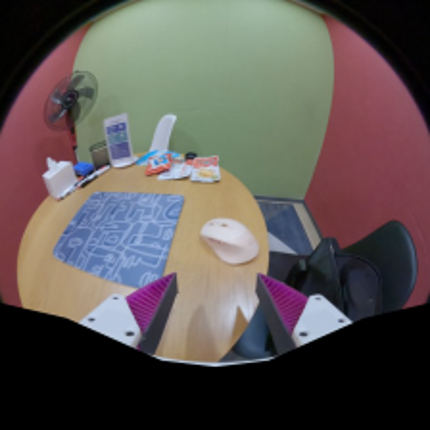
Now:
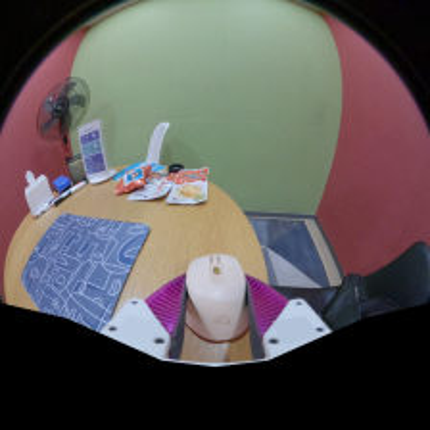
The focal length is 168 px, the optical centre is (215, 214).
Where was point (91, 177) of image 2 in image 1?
[115, 162]
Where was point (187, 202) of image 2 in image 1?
[206, 180]
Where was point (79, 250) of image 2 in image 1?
[127, 215]
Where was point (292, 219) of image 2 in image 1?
[282, 203]
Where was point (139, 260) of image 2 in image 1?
[181, 216]
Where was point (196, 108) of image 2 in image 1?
[198, 102]
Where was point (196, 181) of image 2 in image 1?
[210, 166]
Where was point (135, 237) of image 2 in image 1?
[174, 203]
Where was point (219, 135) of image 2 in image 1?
[218, 126]
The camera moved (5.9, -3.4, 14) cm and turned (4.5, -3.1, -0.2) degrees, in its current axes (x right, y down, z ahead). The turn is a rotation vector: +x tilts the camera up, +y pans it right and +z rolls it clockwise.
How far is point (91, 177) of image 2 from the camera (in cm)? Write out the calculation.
Same point in image 1: (115, 162)
Lens distortion: too large to triangulate
Depth by eye ≈ 42.5 cm
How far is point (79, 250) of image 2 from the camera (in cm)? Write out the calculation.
Same point in image 1: (127, 215)
Lens distortion: too large to triangulate
Depth by eye ≈ 21.9 cm
